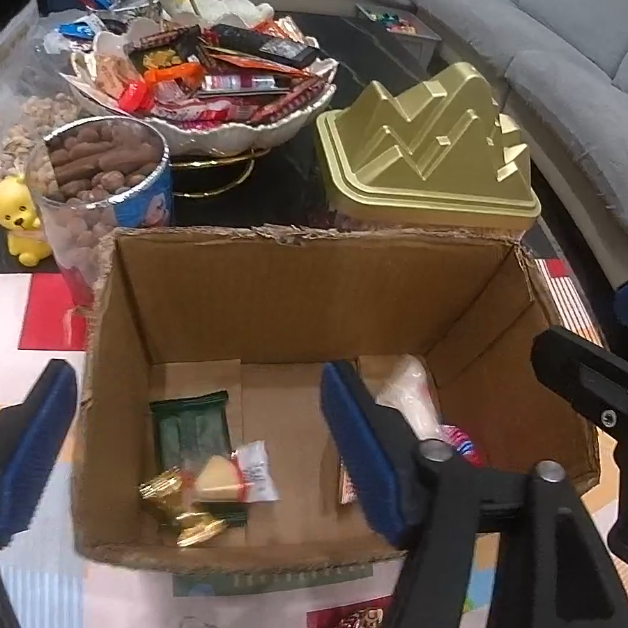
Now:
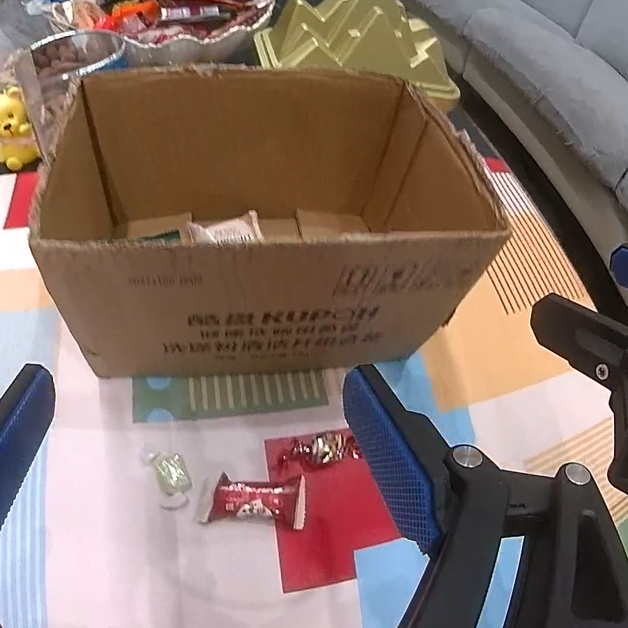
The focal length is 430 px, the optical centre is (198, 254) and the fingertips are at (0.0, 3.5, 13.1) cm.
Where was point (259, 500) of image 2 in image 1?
out of view
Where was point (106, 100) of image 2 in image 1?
[147, 260]
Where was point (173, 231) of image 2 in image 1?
[220, 391]
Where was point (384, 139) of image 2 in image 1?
[472, 295]
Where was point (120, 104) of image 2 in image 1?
[165, 264]
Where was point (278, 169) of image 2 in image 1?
[345, 321]
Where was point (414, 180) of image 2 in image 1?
[500, 352]
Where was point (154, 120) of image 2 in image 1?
[208, 282]
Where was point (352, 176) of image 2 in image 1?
[427, 328]
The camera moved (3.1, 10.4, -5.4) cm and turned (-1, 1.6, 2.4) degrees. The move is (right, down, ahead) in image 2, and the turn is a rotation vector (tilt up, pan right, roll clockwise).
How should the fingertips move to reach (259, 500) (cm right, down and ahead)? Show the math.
Match in image 1: out of view, so can't triangulate
Depth by eye ≈ 21.7 cm
Right of the camera ≈ 3.5 cm
Down from the camera ≈ 14.2 cm
From the fingertips = (right, down, depth) - fingertips = (3.5, 14.2, 21.7) - (0.0, 3.5, 13.1) = (3.5, 10.7, 8.6) cm
Is that point where the fingertips would close? no
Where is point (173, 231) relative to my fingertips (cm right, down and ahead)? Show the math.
Match in image 1: (220, 391)
Lens distortion: small
Without the rotation = (220, 391) rotated by (1, -1.6, -2.4) degrees = (213, 382)
Disparity in y = 382 - 231 = 151 px
Pixels from centre = 382 - 254 = 128 px
Depth = (focal length · move down - pixels from centre · move ahead) / disparity = (430 · 10.4 - 128 · (-5.4)) / 151 = (4472 - (-691.2)) / 151 = 5163.2 / 151 = 34.2 cm
Right of the camera = (x - centre x) · depth / focal length = (173 - 198) · 34.2 / 430 = -2.0 cm
Down from the camera = (y - centre y) · depth / focal length = (231 - 254) · 34.2 / 430 = -1.8 cm
From the fingertips = (right, down, depth) - fingertips = (-2.0, -1.8, 34.2) - (0.0, 3.5, 13.1) = (-2.0, -5.3, 21.1) cm
Is that point where the fingertips would close? no
